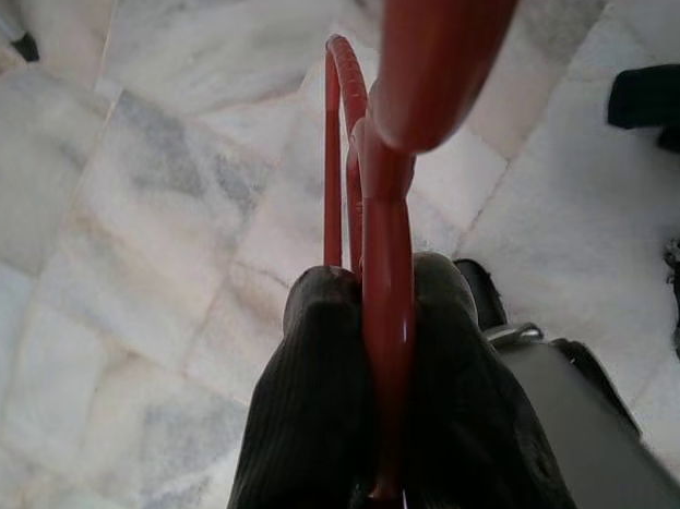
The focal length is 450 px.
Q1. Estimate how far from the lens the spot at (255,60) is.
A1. 624 millimeters or so.

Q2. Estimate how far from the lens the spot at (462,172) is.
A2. 602 millimeters or so.

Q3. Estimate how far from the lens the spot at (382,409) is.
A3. 64 millimeters or so.

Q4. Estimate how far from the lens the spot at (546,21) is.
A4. 579 millimeters or so.

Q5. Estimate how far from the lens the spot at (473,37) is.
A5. 58 millimeters or so.

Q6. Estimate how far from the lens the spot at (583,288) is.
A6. 599 millimeters or so.

